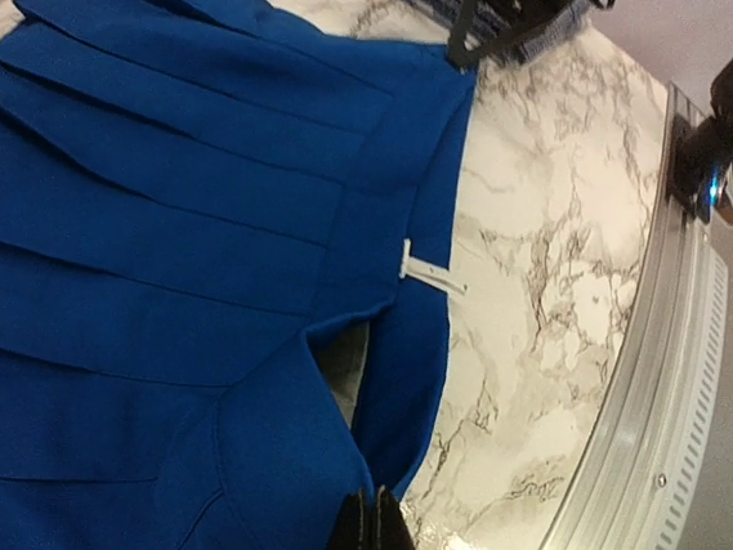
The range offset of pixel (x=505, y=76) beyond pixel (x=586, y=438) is 13.4 centimetres.
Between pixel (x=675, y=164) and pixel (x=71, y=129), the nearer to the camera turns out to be pixel (x=71, y=129).
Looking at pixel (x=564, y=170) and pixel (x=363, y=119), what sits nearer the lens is pixel (x=363, y=119).
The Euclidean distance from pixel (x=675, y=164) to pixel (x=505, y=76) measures 23.3 centimetres.
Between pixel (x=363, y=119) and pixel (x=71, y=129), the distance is 19.1 centimetres.
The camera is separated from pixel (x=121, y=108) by 23.1 centimetres.
